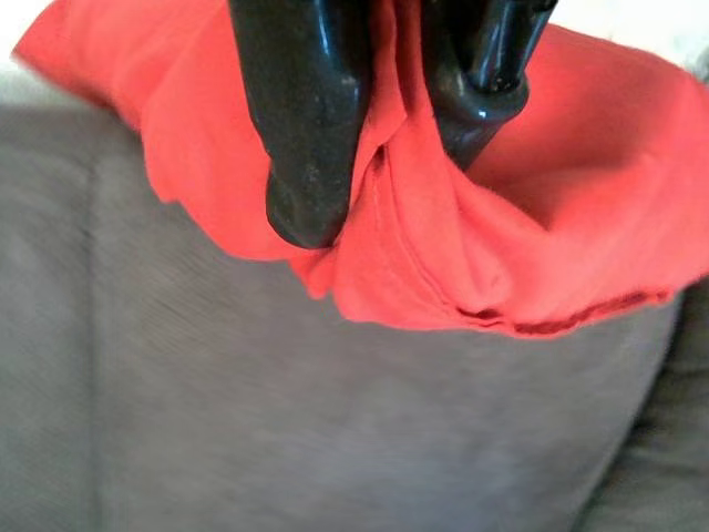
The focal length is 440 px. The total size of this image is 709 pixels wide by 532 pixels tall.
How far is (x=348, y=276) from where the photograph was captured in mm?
80

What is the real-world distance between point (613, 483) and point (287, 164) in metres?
0.51

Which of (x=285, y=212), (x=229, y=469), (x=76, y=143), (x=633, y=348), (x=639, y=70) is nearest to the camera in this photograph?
(x=285, y=212)

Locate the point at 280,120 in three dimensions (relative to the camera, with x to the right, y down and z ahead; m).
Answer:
(-0.010, -0.019, 0.057)

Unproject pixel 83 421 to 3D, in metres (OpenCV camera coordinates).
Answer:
(-0.186, 0.108, 0.295)

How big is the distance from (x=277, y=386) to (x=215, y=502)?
115 mm

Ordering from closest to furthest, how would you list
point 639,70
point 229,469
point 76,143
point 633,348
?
point 639,70, point 76,143, point 229,469, point 633,348

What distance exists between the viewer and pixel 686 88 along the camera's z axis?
0.10m

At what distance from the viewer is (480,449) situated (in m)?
0.38

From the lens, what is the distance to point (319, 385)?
0.31 metres

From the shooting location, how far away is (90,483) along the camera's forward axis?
0.31m

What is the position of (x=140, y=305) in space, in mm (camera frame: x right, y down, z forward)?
(-139, 27, 278)

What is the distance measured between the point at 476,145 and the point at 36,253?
29.3 cm

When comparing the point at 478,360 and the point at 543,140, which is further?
the point at 478,360

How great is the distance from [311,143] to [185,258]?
0.24 m

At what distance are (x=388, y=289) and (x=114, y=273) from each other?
0.828ft

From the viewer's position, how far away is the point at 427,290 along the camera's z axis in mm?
72

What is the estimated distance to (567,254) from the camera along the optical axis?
3.21 inches

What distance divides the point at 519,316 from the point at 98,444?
1.060 ft

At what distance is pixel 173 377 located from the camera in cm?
29.1

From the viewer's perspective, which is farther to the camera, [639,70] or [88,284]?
[88,284]

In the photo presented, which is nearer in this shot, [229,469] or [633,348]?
[229,469]

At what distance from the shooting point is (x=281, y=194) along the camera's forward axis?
74 millimetres
